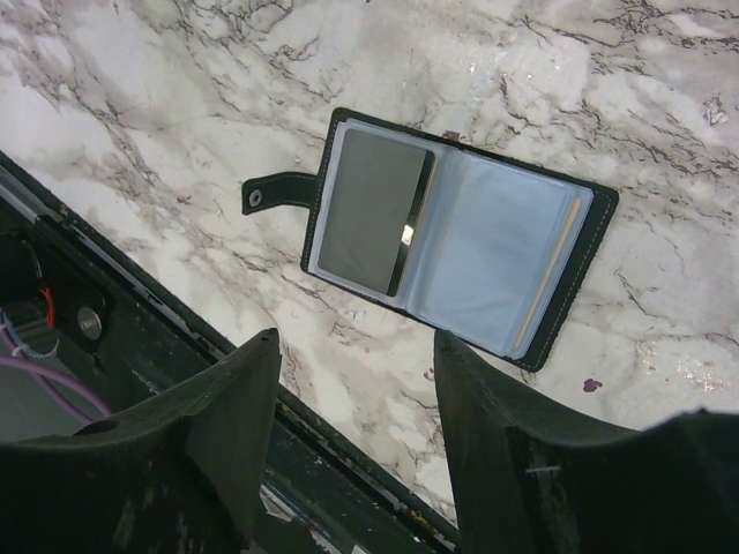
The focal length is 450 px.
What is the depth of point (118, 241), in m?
0.368
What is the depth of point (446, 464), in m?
0.293
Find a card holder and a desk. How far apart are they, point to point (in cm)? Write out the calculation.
Card holder: pixel (497, 254), depth ~ 23.3 cm
Desk: pixel (139, 139), depth ~ 33.0 cm
Difference in the image plane ~ 25.3 cm
Depth difference = 33.0 - 23.3 = 9.7 cm
Distance = sqrt(difference in the image plane**2 + depth difference**2) = sqrt(25.3**2 + 9.7**2) = 27.1 cm
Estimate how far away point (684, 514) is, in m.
0.034
